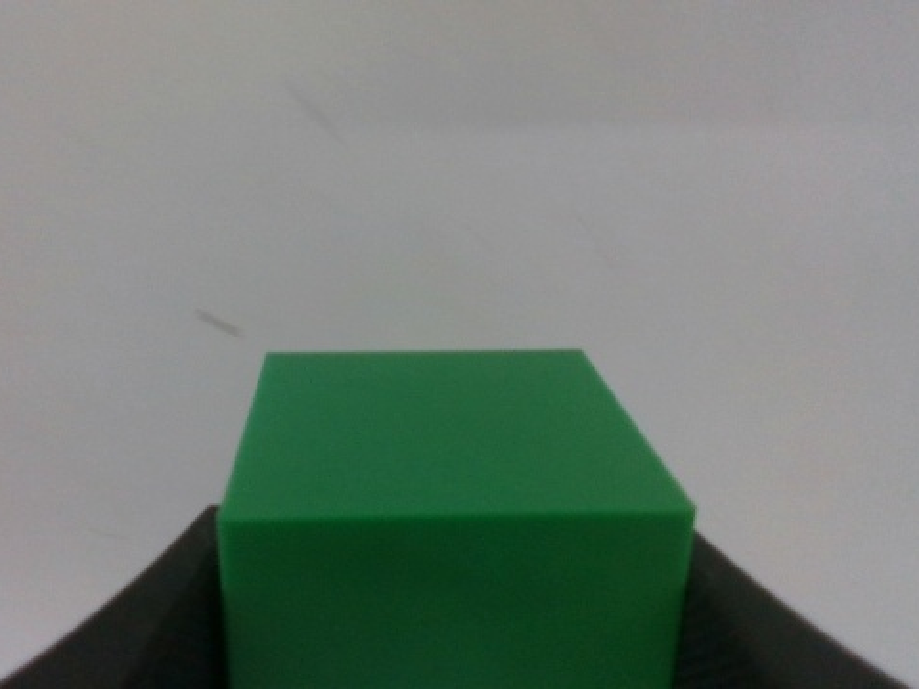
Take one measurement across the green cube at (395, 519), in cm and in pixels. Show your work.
True size ~ 5.5 cm
Edges: (219, 519), (692, 519)
Size in the image = 692 - 219 = 473 px
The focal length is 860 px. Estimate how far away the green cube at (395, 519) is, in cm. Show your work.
Depth = focal length * true size / size in the image = 860 * 5.5 / 473 = 10.0 cm
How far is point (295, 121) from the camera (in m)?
0.226
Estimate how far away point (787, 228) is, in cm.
23.8
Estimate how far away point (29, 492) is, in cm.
24.4
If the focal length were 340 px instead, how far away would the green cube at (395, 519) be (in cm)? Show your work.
Depth = focal length * true size / size in the image = 340 * 5.5 / 473 = 4.0 cm
